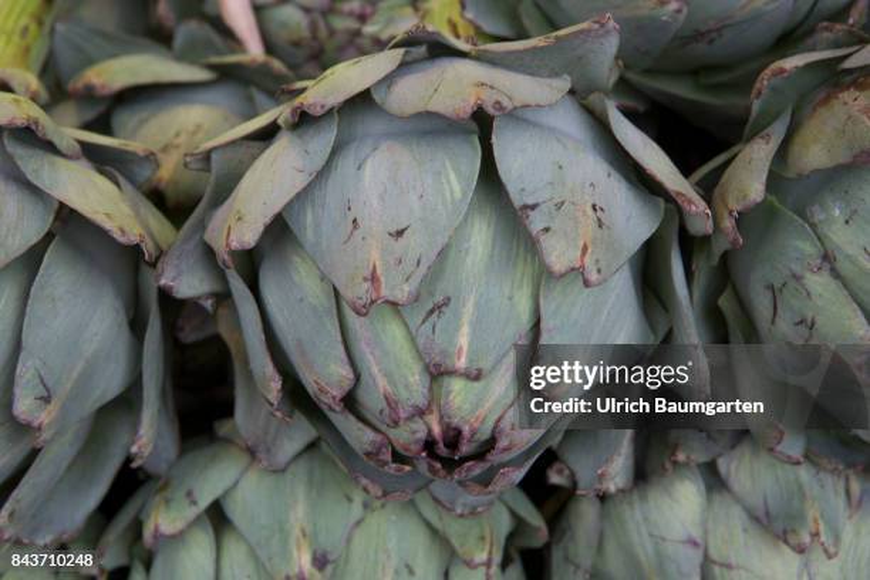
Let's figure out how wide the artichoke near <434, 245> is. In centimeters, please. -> 10.4 centimeters
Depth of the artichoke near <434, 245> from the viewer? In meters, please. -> 0.375 meters
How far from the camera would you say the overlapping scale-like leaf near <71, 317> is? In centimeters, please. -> 39.6 centimeters
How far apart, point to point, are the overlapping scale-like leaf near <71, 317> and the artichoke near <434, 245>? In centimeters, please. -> 9.0 centimeters
